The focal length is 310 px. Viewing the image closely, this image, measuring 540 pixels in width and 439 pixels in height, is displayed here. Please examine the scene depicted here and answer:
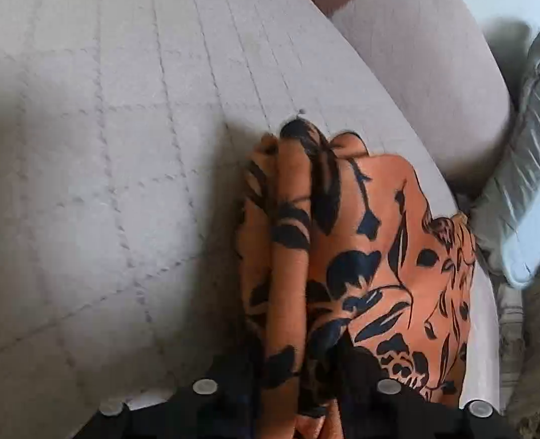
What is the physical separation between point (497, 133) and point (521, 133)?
59 mm

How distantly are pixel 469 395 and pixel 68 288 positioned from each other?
0.466 meters

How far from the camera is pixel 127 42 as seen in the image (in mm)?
112

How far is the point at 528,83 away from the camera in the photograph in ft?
1.520

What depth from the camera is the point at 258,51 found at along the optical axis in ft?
0.590

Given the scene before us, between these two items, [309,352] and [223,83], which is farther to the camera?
[223,83]

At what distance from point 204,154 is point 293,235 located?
0.182ft

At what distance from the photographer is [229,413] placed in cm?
6.4

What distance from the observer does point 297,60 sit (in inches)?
8.36

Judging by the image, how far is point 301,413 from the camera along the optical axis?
0.084 meters

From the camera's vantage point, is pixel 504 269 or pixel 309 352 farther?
pixel 504 269

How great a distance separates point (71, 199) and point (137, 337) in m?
0.048

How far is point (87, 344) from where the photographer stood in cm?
7.3

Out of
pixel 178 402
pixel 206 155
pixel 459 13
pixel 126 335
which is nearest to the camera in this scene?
pixel 178 402

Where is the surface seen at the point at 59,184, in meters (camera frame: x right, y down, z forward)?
(-0.067, -0.013, 0.081)

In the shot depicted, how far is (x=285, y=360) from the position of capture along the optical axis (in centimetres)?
8.3

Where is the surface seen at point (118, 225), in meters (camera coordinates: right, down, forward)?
(-0.050, 0.001, 0.093)

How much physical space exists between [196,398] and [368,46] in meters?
0.517

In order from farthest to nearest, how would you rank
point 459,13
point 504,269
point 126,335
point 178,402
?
point 504,269 > point 459,13 > point 126,335 > point 178,402

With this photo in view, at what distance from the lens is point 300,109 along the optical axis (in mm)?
192

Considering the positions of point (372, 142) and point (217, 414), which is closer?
point (217, 414)

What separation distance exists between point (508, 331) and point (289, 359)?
0.821 meters

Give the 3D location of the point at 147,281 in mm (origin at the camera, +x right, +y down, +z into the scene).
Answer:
(-40, 19, 94)
